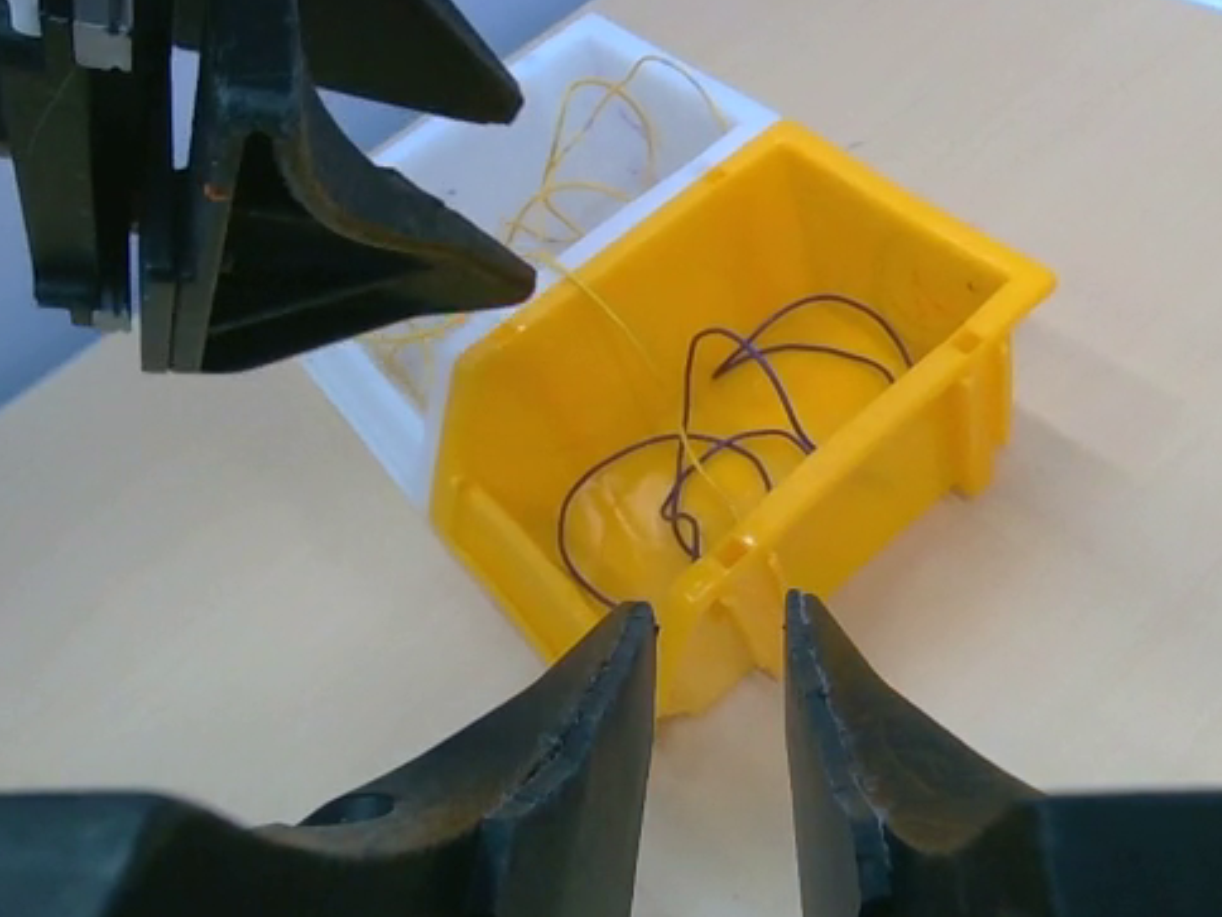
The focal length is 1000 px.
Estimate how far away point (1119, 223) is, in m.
0.385
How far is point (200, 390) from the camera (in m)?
0.449
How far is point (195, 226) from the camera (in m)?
0.160
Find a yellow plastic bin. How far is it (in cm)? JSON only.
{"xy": [783, 226], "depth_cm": 35.1}
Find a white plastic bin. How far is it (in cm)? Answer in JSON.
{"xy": [614, 175], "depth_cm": 42.3}
